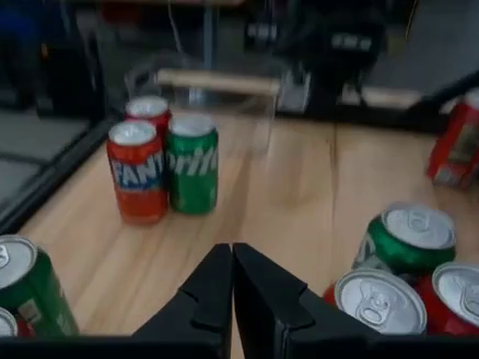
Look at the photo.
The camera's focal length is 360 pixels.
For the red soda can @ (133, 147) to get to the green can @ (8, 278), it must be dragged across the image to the left.
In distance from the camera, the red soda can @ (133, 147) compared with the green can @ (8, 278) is farther.
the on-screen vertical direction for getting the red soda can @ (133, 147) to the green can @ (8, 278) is down
